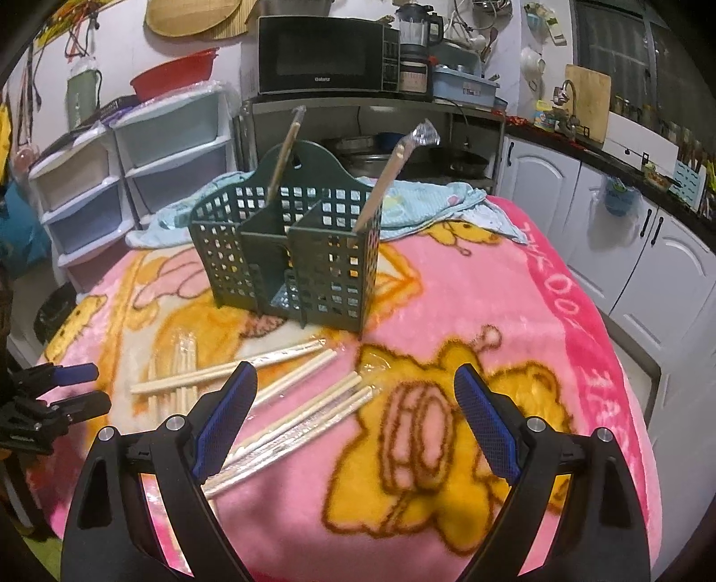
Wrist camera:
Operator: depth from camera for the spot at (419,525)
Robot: 12.9 cm.
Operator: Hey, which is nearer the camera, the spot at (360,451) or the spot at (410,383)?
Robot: The spot at (360,451).
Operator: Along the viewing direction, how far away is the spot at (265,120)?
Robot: 91.6 cm.
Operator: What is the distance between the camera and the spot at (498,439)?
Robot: 6.9 cm.
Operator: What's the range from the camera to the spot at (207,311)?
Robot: 28.2 cm.
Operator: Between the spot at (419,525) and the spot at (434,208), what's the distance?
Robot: 45.1 cm.
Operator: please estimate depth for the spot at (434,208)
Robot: 45.1 cm.
